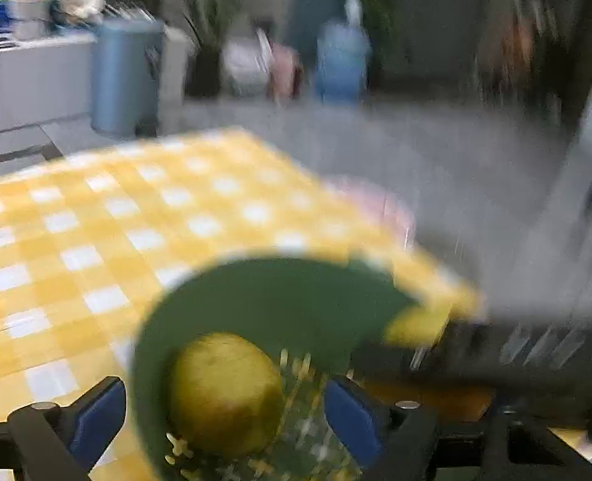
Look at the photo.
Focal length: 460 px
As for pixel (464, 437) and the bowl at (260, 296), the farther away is the bowl at (260, 296).
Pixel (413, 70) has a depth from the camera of 275.5 cm.
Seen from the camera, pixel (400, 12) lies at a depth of 236.8 cm.
